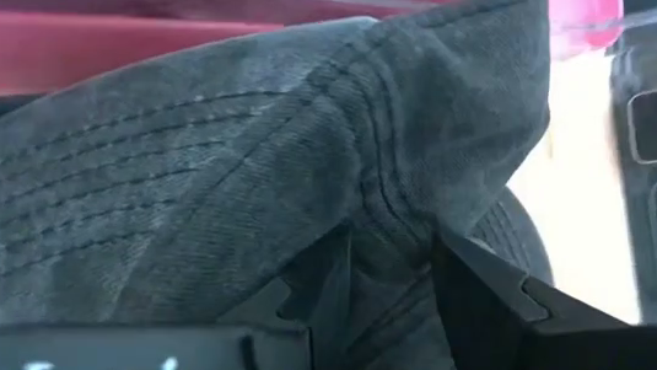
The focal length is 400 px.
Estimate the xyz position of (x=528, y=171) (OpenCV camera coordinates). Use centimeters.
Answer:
(11.0, -0.7, 21.1)

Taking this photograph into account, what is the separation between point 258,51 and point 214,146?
25mm

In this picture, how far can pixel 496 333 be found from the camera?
65 mm

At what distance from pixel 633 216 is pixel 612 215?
0.02 meters

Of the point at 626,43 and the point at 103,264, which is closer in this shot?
the point at 103,264

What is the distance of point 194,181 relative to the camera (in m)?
0.08

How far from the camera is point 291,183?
0.279 ft

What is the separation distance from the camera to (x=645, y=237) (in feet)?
0.78

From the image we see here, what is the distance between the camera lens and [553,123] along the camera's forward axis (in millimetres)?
220

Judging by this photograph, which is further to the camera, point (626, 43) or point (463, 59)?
point (626, 43)

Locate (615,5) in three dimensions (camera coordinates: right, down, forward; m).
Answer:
(0.108, -0.067, 0.139)

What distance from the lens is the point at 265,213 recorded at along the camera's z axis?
0.277 feet

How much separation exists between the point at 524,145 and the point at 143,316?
0.10 m

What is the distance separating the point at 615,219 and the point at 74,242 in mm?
274

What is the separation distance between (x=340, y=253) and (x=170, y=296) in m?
0.04

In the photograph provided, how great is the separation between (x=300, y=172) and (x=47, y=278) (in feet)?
0.18

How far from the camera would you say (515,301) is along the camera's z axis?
0.06 m

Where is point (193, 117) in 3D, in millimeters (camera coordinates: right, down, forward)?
(-29, -15, 87)

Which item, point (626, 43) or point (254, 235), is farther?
point (626, 43)

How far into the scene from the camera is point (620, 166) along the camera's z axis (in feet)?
0.78

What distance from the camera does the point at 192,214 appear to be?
0.262 ft
